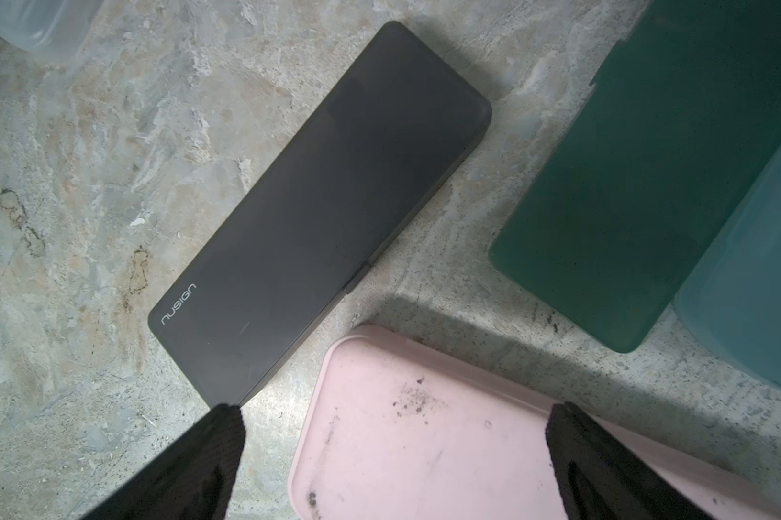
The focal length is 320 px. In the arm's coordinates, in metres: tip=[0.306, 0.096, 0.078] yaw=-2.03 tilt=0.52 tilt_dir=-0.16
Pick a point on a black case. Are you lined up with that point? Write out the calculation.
Black case: pixel (398, 123)
Where the gripper would land: (404, 365)
Gap right in the image ≈ -0.004 m
Gap up in the image ≈ 0.105 m
Image right, in the arm's axes = (cos(yaw), sin(yaw)) = (cos(-2.03), sin(-2.03)) = (-0.443, -0.896)
Image up, in the arm's axes = (-sin(yaw), cos(yaw)) = (0.896, -0.443)
Move = gap right × image right + gap up × image up = -0.004 × (-0.443, -0.896) + 0.105 × (0.896, -0.443) = (0.096, -0.043) m
Goal = tip + move = (0.306, 0.096) + (0.096, -0.043) = (0.402, 0.053) m
Distance to move = √(0.096² + (-0.043)²) = 0.105 m
Lined up (within 0.02 m)? 0.105 ≥ 0.02, so no
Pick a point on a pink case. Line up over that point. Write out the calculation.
Pink case: pixel (424, 446)
Where the gripper would land: (404, 365)
Gap right in the image ≈ 0.009 m
Gap up in the image ≈ -0.031 m
Image right, in the arm's axes = (cos(yaw), sin(yaw)) = (cos(-2.03), sin(-2.03)) = (-0.443, -0.896)
Image up, in the arm's axes = (-sin(yaw), cos(yaw)) = (0.896, -0.443)
Move = gap right × image right + gap up × image up = 0.009 × (-0.443, -0.896) + (-0.031) × (0.896, -0.443) = (-0.032, 0.006) m
Goal = tip + move = (0.306, 0.096) + (-0.032, 0.006) = (0.274, 0.102) m
Distance to move = √((-0.032)² + 0.006²) = 0.033 m
Lined up to begin with (within 0.02 m)? 0.033 ≥ 0.02, so no
